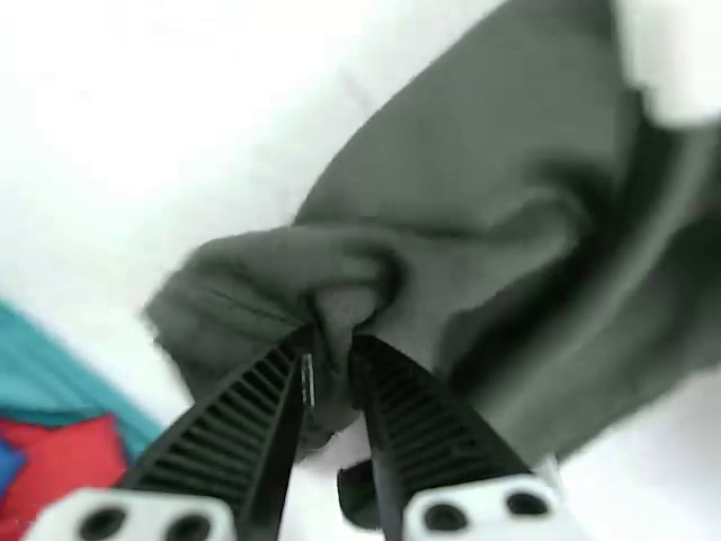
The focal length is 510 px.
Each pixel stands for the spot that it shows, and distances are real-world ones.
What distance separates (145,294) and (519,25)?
14.5cm

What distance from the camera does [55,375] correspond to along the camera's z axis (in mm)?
184

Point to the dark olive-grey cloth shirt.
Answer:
(496, 215)

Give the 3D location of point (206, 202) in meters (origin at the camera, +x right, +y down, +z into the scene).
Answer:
(-0.050, -0.022, 0.164)

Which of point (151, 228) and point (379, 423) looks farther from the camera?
point (151, 228)

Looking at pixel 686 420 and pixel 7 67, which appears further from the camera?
pixel 686 420

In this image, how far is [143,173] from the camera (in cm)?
16.1

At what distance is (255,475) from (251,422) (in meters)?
0.01

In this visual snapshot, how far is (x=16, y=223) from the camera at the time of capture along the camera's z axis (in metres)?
0.17

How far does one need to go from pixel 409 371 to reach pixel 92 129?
0.396 ft

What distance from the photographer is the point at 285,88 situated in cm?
15.0

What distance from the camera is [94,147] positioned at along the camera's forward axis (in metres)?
0.16

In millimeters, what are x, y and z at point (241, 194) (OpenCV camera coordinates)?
(-38, -24, 163)

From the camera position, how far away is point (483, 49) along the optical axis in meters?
0.14

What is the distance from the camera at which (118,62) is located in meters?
0.15

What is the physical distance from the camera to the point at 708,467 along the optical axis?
201mm

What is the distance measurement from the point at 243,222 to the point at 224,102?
0.04 meters

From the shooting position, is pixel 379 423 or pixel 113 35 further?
pixel 113 35
